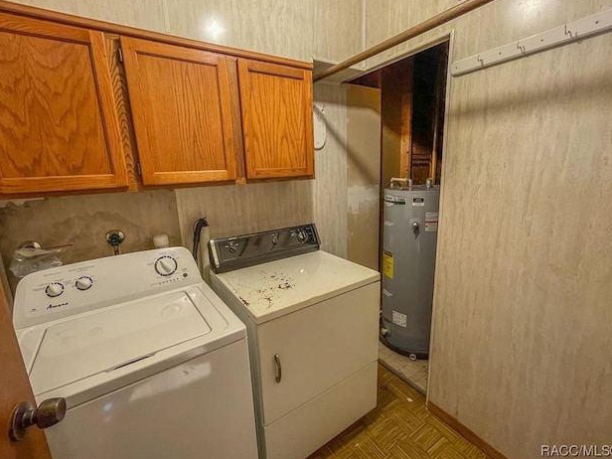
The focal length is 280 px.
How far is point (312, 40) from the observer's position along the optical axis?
1675mm

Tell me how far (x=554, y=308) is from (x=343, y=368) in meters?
0.95

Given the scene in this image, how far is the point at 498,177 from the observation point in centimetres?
122

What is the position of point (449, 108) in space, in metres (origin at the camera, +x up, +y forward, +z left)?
(0.59, 1.35, -0.70)

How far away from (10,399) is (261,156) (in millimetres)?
1172

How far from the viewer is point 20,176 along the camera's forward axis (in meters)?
0.94

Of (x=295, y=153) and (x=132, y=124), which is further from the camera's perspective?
(x=295, y=153)

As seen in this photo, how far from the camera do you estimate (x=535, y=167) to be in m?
1.10

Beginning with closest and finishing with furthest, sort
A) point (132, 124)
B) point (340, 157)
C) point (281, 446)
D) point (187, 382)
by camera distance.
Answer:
1. point (187, 382)
2. point (132, 124)
3. point (281, 446)
4. point (340, 157)

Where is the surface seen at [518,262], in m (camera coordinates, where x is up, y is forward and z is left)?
(-0.14, 1.21, -0.91)

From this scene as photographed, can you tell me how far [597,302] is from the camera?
101cm

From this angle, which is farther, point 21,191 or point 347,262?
point 347,262

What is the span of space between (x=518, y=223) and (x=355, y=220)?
49.2 inches

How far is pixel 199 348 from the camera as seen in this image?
0.92 metres

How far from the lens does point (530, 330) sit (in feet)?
3.97

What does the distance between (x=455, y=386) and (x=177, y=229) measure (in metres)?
1.76

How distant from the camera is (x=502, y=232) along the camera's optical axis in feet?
4.07

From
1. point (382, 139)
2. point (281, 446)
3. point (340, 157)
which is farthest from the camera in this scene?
point (382, 139)

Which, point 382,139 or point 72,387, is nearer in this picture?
point 72,387

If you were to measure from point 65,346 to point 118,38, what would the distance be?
1125 millimetres

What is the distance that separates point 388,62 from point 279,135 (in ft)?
2.71

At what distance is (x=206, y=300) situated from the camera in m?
1.24

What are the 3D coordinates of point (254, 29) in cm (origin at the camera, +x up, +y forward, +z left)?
(109, 150, 28)
